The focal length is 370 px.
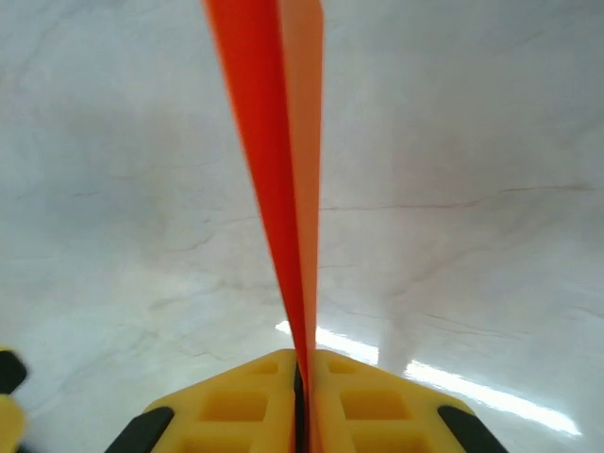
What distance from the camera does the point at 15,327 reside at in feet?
1.035

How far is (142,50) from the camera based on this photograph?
8.53 inches

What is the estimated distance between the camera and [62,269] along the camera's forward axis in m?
0.276

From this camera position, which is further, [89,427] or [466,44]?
[89,427]

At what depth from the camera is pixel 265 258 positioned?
196 mm

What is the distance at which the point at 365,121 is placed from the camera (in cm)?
16.5

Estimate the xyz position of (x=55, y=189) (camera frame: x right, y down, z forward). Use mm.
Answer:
(-177, -28, 268)

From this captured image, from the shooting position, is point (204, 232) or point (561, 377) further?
point (204, 232)

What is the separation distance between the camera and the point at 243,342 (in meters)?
0.209

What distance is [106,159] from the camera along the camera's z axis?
241 mm

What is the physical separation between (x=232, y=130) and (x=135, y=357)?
0.169 metres

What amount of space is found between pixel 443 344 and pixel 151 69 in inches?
8.43

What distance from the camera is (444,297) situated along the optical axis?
0.159 m

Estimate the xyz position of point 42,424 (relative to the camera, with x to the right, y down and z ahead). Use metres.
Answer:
(-0.217, 0.168, 0.314)

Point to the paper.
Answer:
(280,180)

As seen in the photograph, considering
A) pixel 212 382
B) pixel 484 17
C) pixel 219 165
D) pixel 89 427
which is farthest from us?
pixel 89 427

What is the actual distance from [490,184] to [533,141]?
0.070 feet

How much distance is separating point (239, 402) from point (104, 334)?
0.774ft
